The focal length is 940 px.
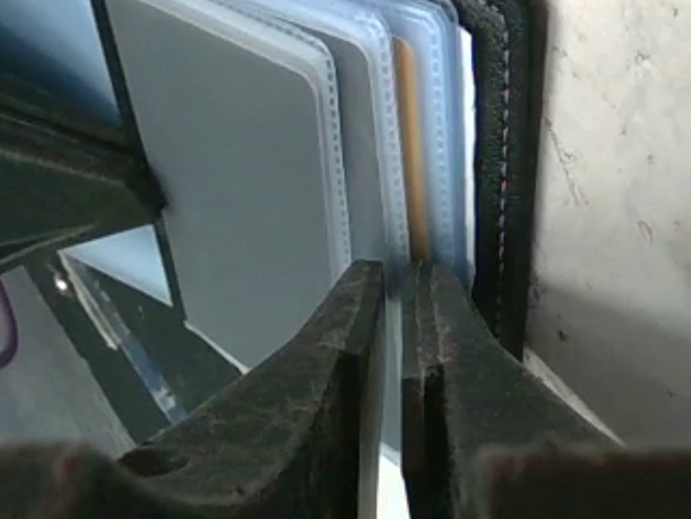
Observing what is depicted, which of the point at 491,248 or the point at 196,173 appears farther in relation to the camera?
the point at 196,173

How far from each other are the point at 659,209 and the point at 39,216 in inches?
5.06

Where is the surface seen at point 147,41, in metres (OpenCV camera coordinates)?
(-0.034, -0.038, 0.165)

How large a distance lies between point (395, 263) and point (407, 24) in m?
0.040

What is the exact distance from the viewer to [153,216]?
190mm

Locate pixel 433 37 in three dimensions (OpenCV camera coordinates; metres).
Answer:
(0.012, -0.030, 0.122)

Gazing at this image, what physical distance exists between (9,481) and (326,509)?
0.046 m

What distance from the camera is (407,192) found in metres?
0.139

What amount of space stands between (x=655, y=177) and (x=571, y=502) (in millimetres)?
87

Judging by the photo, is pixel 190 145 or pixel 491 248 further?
pixel 190 145

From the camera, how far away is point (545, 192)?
0.426 feet

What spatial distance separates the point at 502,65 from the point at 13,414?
2.085 feet

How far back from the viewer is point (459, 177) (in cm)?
13.3

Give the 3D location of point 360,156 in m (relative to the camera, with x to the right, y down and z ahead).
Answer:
(0.003, -0.016, 0.140)

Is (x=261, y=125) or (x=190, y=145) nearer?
(x=261, y=125)

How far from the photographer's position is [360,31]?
12.8 cm

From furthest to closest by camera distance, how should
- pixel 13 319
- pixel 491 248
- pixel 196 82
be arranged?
1. pixel 13 319
2. pixel 196 82
3. pixel 491 248

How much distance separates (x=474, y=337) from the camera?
0.353 feet

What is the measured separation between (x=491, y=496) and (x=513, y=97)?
0.094 meters

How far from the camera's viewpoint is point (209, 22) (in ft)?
0.488

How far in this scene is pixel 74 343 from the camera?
0.422 metres

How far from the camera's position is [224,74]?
0.154 m

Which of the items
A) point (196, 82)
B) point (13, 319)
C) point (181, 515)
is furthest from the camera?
point (13, 319)
